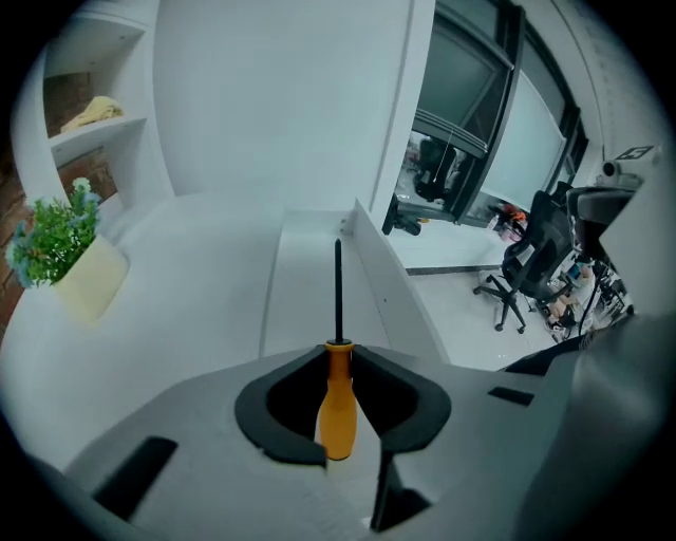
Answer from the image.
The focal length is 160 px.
Does the gap between the lens and pixel (x=443, y=286) exceed 68 inches?

no

Looking at this photo, what's the depth of pixel (x=295, y=173) in inches? Just the number.

24.0

Depth to pixel (x=453, y=293), please. (Unit: inches) Just the number.

45.9

Work out which of pixel (x=204, y=349) and pixel (x=436, y=237) is closer to the camera.

pixel (x=204, y=349)

What's the camera's distance to pixel (x=419, y=242) in inches? Just the number.

39.1

Estimate how far from the lens pixel (x=221, y=261) is. (Unit: inches) Just the number.

7.2

